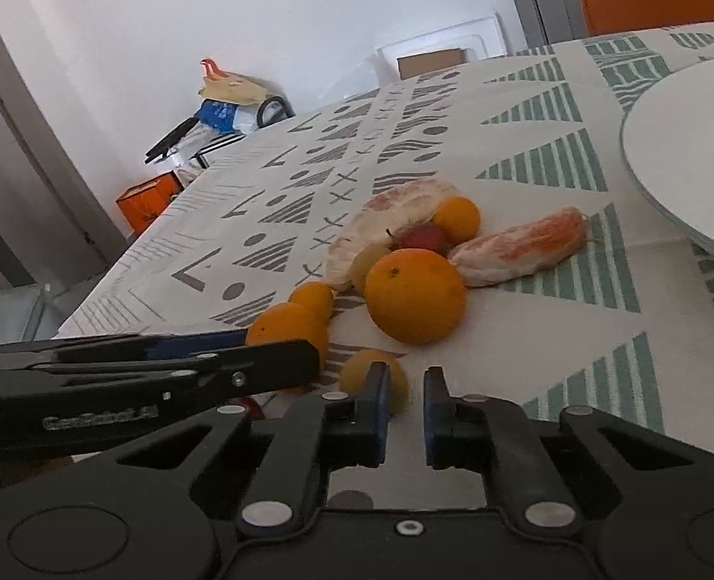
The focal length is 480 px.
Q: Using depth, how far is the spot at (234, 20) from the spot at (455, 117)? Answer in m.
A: 1.748
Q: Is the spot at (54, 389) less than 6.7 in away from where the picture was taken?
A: yes
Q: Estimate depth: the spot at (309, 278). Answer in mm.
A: 282
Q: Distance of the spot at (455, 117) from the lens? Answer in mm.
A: 359
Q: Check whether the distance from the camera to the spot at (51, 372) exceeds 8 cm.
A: yes
